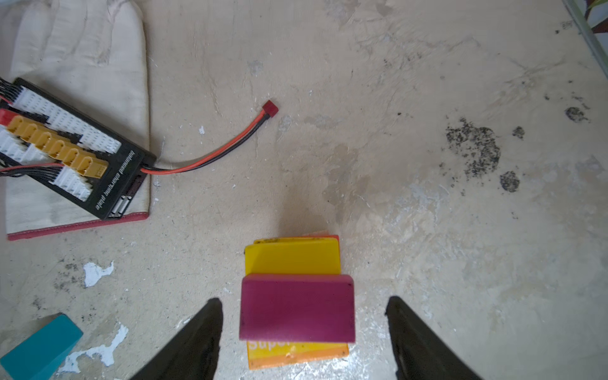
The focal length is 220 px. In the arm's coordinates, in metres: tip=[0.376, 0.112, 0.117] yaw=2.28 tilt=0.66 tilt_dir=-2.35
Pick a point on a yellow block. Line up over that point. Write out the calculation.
Yellow block: pixel (293, 260)
Where the gripper would land: (303, 298)
Gap right in the image ≈ -0.007 m
Gap up in the image ≈ 0.016 m
Image right, in the arm's axes = (cos(yaw), sin(yaw)) = (cos(2.28), sin(2.28)) = (-0.651, 0.759)
Image up, in the arm's axes = (-sin(yaw), cos(yaw)) = (-0.759, -0.651)
Move = gap right × image right + gap up × image up = -0.007 × (-0.651, 0.759) + 0.016 × (-0.759, -0.651) = (-0.008, -0.016) m
New position = tip + move = (0.376, 0.112) + (-0.008, -0.016) = (0.368, 0.096) m
Length of the move = √((-0.008)² + (-0.016)²) = 0.018 m
Lined up already (within 0.02 m)? 0.018 < 0.02, so yes
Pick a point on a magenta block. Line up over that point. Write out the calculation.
Magenta block: pixel (298, 309)
Where the gripper would land: (303, 298)
Gap right in the image ≈ -0.003 m
Gap up in the image ≈ -0.005 m
Image right, in the arm's axes = (cos(yaw), sin(yaw)) = (cos(2.28), sin(2.28)) = (-0.651, 0.759)
Image up, in the arm's axes = (-sin(yaw), cos(yaw)) = (-0.759, -0.651)
Move = gap right × image right + gap up × image up = -0.003 × (-0.651, 0.759) + (-0.005) × (-0.759, -0.651) = (0.006, 0.001) m
New position = tip + move = (0.376, 0.112) + (0.006, 0.001) = (0.382, 0.113) m
Length of the move = √(0.006² + 0.001²) = 0.006 m
Lined up already (within 0.02 m)? 0.006 < 0.02, so yes
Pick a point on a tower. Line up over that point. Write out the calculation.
Tower: pixel (296, 357)
Where the gripper would land: (303, 298)
Gap right in the image ≈ -0.005 m
Gap up in the image ≈ -0.033 m
Image right, in the arm's axes = (cos(yaw), sin(yaw)) = (cos(2.28), sin(2.28)) = (-0.651, 0.759)
Image up, in the arm's axes = (-sin(yaw), cos(yaw)) = (-0.759, -0.651)
Move = gap right × image right + gap up × image up = -0.005 × (-0.651, 0.759) + (-0.033) × (-0.759, -0.651) = (0.028, 0.018) m
New position = tip + move = (0.376, 0.112) + (0.028, 0.018) = (0.404, 0.130) m
Length of the move = √(0.028² + 0.018²) = 0.033 m
Lined up already (within 0.02 m)? 0.033 ≥ 0.02, so no
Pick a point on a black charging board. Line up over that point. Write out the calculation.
Black charging board: pixel (72, 151)
Where the gripper would land: (303, 298)
Gap right in the image ≈ -0.204 m
Gap up in the image ≈ 0.097 m
Image right, in the arm's axes = (cos(yaw), sin(yaw)) = (cos(2.28), sin(2.28)) = (-0.651, 0.759)
Image up, in the arm's axes = (-sin(yaw), cos(yaw)) = (-0.759, -0.651)
Move = gap right × image right + gap up × image up = -0.204 × (-0.651, 0.759) + 0.097 × (-0.759, -0.651) = (0.059, -0.218) m
New position = tip + move = (0.376, 0.112) + (0.059, -0.218) = (0.435, -0.106) m
Length of the move = √(0.059² + (-0.218)²) = 0.226 m
Lined up already (within 0.02 m)? 0.226 ≥ 0.02, so no
